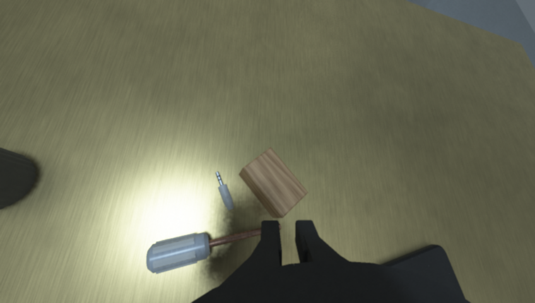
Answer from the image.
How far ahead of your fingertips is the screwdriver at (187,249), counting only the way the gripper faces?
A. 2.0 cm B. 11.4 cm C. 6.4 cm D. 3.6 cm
D
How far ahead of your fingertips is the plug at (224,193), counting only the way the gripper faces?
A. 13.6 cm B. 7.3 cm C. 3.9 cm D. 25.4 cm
B
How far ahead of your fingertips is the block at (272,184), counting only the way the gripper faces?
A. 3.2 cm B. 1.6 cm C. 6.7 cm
C
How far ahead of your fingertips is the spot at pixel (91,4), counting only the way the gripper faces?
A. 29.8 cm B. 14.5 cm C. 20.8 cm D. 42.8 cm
B
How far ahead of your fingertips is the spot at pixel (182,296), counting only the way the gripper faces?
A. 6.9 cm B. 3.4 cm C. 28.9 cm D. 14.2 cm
B
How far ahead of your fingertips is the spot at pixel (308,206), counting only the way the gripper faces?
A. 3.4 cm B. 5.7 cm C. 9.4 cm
C
